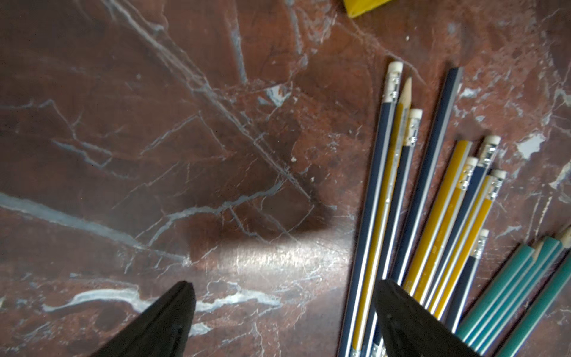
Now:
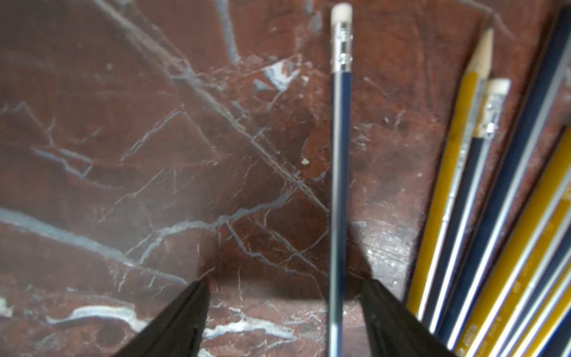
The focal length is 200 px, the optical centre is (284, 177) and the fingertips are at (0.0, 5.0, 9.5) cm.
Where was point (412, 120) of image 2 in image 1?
[366, 132]
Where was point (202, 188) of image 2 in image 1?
[211, 179]
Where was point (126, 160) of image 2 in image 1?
[145, 154]
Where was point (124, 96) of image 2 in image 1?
[149, 101]
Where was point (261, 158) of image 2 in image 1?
[261, 156]
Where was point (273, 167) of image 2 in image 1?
[269, 163]
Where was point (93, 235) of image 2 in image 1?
[105, 220]
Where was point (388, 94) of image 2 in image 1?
[351, 114]
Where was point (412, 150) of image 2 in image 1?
[367, 153]
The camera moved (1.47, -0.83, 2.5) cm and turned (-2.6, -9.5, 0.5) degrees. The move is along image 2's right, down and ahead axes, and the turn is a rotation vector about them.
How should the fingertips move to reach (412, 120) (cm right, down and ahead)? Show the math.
Same point in image 1: (366, 132)
Lens distortion: small
Without the rotation = (366, 132) rotated by (2.6, 9.5, -0.5) degrees = (409, 117)
Disparity in x = 409 - 412 = -3 px, too small to triangulate
Estimated depth ~ 8.0 cm
Right of the camera ~ 5.1 cm
Down from the camera ~ -2.1 cm
From the fingertips = (right, down, depth) - fingertips = (5.1, -2.1, 8.0) - (0.0, 5.0, 9.5) = (5.1, -7.1, -1.5) cm
Is that point where the fingertips would close? no
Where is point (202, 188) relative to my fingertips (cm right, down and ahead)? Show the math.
Same point in image 1: (211, 179)
Lens distortion: small
Without the rotation = (211, 179) rotated by (2.6, 9.5, -0.5) degrees = (247, 170)
Disparity in x = 247 - 202 = 45 px
Pixels from centre = 247 - 284 = -37 px
Depth = (focal length * move right - pixels from centre * move ahead) / disparity = (200 * 1.47 - (-37) * 2.5) / 45 = (294 - (-92.5)) / 45 = 386.5 / 45 = 8.6 cm
Right of the camera = (x - centre x) * depth / focal length = (202 - 284) * 8.6 / 200 = -3.5 cm
Down from the camera = (y - centre y) * depth / focal length = (188 - 177) * 8.6 / 200 = 0.5 cm
From the fingertips = (right, down, depth) - fingertips = (-3.5, 0.5, 8.6) - (0.0, 5.0, 9.5) = (-3.5, -4.5, -0.9) cm
Is that point where the fingertips would close? no
